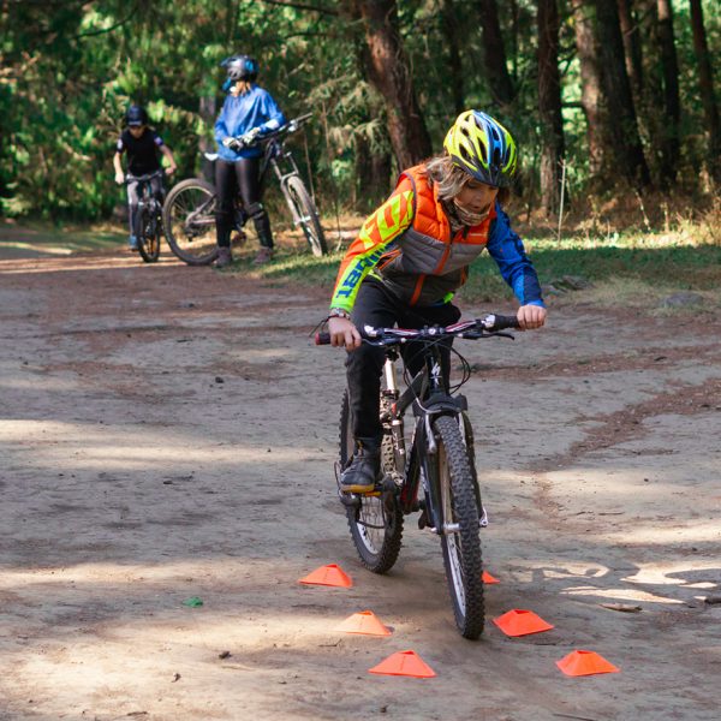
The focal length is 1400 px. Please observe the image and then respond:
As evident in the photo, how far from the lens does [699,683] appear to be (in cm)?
446

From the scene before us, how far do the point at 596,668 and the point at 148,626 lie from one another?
4.88 ft

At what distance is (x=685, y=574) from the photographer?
567cm

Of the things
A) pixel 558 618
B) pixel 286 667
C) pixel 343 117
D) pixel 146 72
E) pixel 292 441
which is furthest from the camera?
pixel 146 72

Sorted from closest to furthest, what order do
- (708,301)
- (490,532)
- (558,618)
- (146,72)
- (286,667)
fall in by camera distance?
(286,667), (558,618), (490,532), (708,301), (146,72)

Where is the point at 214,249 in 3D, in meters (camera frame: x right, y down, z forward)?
(-1.87, -1.42, 17.83)

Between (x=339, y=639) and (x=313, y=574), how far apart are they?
2.52 ft

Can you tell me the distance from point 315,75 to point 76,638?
63.8 feet

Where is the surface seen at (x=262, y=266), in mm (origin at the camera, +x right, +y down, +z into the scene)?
(-1141, -1099, 16250)

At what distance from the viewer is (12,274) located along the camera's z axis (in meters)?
17.6

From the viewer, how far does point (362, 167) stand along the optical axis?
26141 mm

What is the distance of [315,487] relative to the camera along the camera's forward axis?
700 cm

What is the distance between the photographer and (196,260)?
677 inches

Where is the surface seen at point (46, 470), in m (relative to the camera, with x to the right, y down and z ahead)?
(-1.60, 0.56, 7.08)

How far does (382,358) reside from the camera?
5.31m

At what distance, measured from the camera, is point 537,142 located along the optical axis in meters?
20.4

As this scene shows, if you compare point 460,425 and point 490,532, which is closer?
point 460,425

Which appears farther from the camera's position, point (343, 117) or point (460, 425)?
point (343, 117)

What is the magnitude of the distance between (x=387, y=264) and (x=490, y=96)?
60.2ft

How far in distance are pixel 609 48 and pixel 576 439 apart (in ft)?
46.1

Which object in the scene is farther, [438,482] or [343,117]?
[343,117]

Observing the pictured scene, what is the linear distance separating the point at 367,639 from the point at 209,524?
165 centimetres

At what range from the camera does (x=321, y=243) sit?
53.7ft
